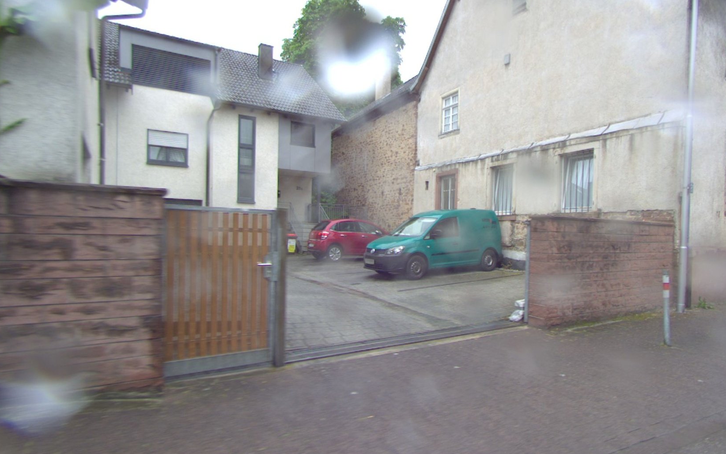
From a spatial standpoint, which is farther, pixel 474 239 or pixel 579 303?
pixel 474 239

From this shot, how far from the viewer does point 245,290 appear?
435 cm

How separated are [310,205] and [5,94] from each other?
20555 millimetres

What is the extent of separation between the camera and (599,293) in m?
7.36

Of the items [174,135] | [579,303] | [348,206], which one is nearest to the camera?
[579,303]

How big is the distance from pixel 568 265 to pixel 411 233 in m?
5.02

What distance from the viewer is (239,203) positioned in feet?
59.5

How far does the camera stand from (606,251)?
743 centimetres

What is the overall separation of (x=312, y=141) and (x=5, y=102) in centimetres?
1579

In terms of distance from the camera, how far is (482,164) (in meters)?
14.0

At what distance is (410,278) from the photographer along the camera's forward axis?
10984mm

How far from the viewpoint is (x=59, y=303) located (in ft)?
11.1

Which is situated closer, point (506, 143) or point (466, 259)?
point (466, 259)

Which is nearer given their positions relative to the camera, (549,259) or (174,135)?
(549,259)

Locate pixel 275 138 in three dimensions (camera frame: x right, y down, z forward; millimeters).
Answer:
(-3713, -3651, 18873)

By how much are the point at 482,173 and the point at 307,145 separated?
28.3 ft

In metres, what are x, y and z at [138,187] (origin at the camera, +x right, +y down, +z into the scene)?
(-8.57, -1.45, 17.06)

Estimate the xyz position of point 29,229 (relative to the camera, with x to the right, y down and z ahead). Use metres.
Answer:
(-2.44, 0.02, 3.29)

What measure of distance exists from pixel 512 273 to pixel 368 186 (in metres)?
11.6

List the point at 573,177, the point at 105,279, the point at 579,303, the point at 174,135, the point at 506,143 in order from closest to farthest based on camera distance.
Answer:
the point at 105,279, the point at 579,303, the point at 573,177, the point at 506,143, the point at 174,135

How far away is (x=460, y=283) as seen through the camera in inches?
390

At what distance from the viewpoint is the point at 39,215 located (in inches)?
131

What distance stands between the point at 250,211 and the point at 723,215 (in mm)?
15586
